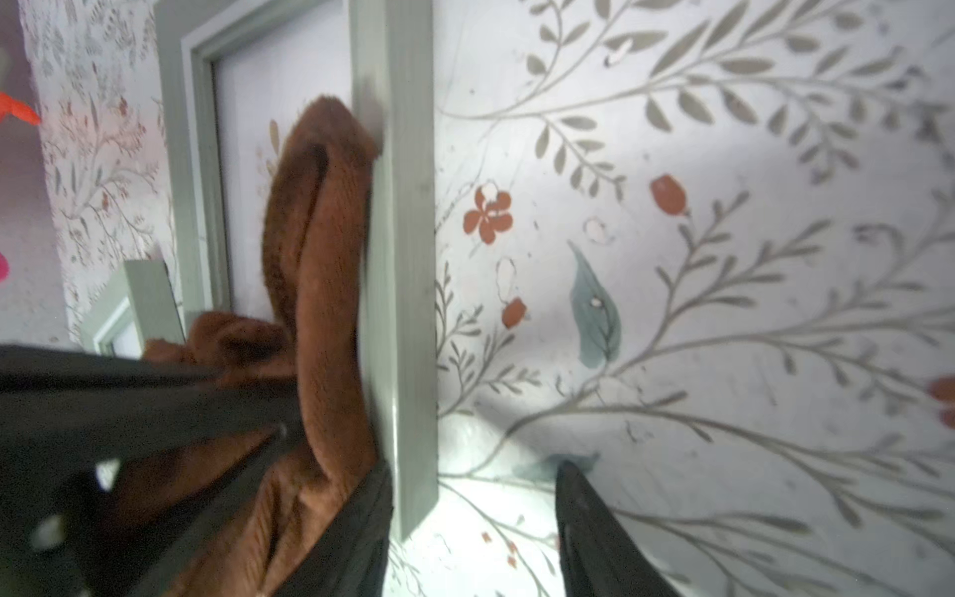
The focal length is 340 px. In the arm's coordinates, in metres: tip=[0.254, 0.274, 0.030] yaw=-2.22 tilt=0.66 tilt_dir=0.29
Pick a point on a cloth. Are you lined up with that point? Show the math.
Cloth: at (313, 239)
Spot straight below the gripper: (502, 454)
Gap right in the image ~ -0.045 m
Gap up in the image ~ 0.065 m
Image right, in the arm's axes = (cos(yaw), sin(yaw)) = (cos(-2.22), sin(-2.22)) = (-0.605, -0.797)
Image up, in the arm's axes = (-sin(yaw), cos(yaw)) = (0.797, -0.605)
Move = gap right * image right + gap up * image up = -0.045 * (-0.605, -0.797) + 0.065 * (0.797, -0.605) = (0.079, -0.003) m
Target = tip + move = (0.254, 0.274) + (0.079, -0.003) = (0.333, 0.271) m
Length of the move = sqrt(0.079**2 + (-0.003)**2) = 0.079 m
Lined up (within 0.02 m)? 0.079 >= 0.02, so no
